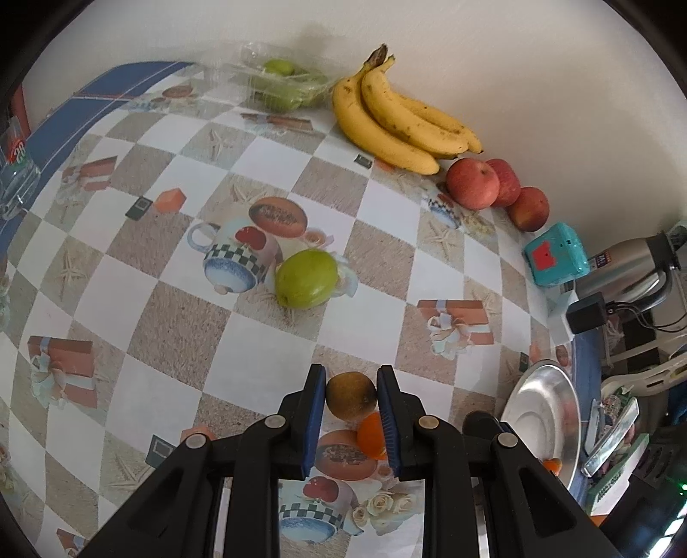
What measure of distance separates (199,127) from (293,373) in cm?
27.8

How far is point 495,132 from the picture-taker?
1.036 feet

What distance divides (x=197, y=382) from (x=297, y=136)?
0.267 metres

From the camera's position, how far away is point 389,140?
265mm

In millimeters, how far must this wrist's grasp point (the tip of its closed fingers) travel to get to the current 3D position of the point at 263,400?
74

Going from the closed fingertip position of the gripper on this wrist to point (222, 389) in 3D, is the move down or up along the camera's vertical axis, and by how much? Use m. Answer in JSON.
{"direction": "down", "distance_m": 0.024}

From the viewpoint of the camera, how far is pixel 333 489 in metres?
0.156

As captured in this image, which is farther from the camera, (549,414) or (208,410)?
(549,414)

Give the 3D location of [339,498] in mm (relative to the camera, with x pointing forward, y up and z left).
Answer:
(155, -144, 6)

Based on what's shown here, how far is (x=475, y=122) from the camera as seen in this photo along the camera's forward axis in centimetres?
31.5

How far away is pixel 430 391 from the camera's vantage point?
0.689 ft

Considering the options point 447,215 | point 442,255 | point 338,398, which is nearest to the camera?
point 338,398

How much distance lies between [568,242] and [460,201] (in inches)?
6.97

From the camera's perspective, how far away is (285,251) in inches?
8.14

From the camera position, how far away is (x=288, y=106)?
253mm

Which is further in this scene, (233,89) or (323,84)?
(233,89)

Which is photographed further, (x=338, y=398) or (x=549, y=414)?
(x=549, y=414)

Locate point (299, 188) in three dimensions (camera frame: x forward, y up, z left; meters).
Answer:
(0.230, 0.107, 0.045)

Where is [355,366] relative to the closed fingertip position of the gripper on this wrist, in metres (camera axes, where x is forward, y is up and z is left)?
(0.065, -0.014, -0.006)

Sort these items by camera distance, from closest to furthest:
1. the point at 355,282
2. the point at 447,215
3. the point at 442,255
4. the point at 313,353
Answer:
the point at 313,353 → the point at 355,282 → the point at 442,255 → the point at 447,215

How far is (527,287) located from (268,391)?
35.6 centimetres

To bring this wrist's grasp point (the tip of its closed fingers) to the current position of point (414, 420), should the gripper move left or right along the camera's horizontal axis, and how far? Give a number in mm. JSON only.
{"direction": "right", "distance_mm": 22}

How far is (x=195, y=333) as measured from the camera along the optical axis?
0.531 feet

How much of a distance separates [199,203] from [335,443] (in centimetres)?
22.3

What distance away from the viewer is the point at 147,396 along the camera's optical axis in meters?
0.134

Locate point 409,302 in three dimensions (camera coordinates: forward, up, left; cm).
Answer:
(23.1, 0.0, -5.5)

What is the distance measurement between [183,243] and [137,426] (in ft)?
0.471
